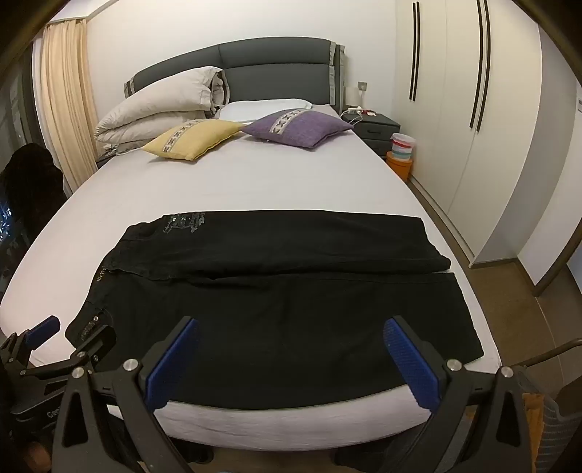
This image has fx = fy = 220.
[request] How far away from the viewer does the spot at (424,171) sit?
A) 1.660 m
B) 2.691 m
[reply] A)
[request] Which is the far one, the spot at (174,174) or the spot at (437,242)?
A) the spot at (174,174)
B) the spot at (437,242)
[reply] A)
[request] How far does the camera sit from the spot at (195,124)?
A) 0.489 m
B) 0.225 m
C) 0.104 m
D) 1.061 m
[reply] D)
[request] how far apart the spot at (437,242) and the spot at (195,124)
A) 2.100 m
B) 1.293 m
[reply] B)
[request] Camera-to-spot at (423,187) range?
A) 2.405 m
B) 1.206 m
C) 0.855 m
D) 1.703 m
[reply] D)
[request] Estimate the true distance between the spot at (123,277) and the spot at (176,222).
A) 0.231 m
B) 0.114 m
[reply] A)
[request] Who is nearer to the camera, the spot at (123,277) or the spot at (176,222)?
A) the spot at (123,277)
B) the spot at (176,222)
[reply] A)
